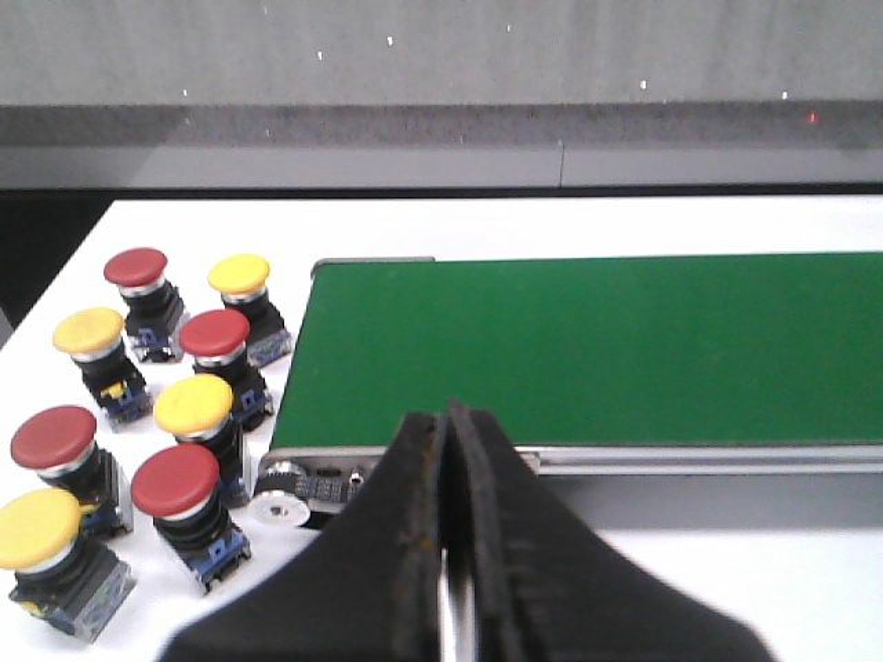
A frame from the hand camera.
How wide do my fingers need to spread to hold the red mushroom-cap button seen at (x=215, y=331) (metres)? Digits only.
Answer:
0.038
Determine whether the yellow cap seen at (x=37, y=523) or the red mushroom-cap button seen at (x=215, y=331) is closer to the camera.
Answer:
yellow cap
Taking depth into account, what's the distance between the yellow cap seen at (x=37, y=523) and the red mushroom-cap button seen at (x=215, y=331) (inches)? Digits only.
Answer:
5.1
